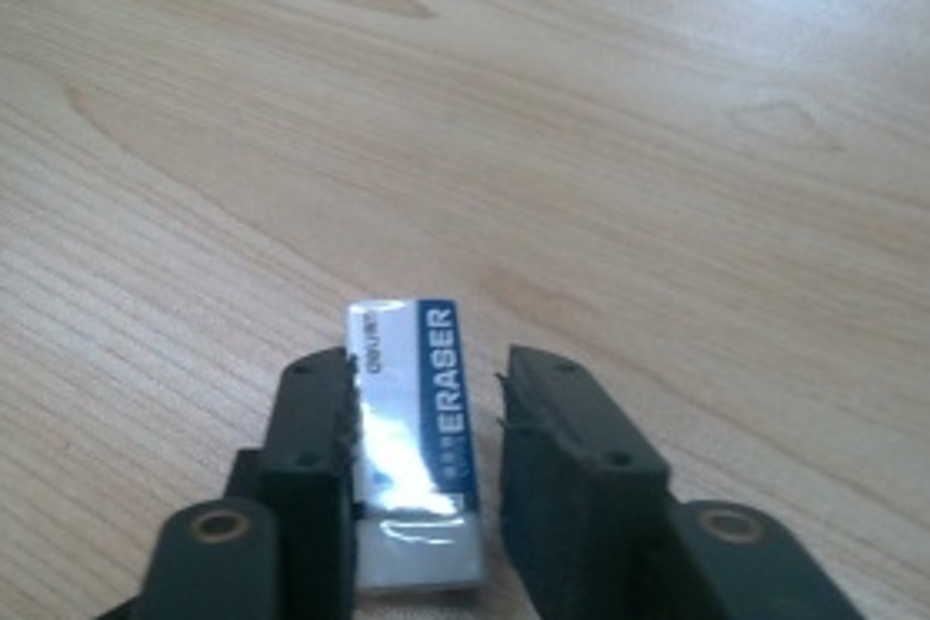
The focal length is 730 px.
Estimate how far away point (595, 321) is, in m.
0.12
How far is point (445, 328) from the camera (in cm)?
9.5
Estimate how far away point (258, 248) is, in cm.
12.9
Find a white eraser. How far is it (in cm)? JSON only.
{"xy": [415, 465], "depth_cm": 8.8}
